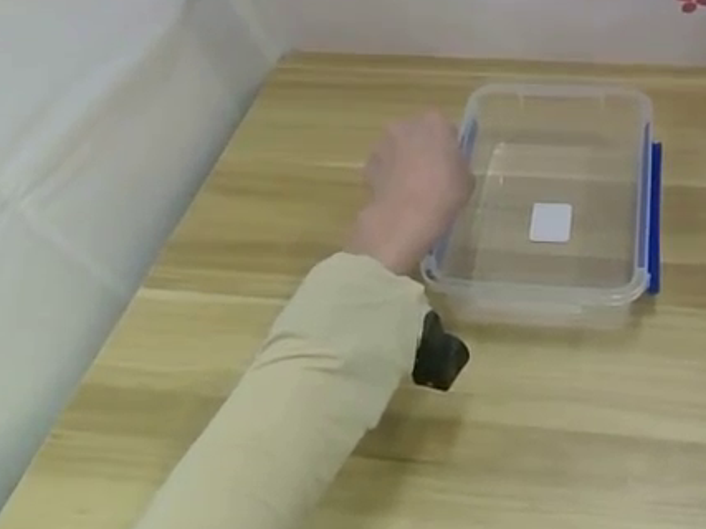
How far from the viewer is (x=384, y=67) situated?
2.507 ft

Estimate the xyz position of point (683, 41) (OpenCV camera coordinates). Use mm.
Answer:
(286, -216, 632)

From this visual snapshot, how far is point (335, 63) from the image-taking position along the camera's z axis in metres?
0.770

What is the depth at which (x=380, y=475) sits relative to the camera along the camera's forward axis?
499mm

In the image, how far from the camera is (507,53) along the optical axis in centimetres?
71.6

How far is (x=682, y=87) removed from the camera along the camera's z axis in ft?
2.167

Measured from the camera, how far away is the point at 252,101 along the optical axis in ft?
2.471

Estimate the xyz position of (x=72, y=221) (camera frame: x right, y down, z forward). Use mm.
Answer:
(-184, -37, 599)

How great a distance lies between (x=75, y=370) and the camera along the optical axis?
1.969ft

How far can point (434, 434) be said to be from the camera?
50.7 centimetres

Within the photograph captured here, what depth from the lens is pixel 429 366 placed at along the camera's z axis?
0.444m
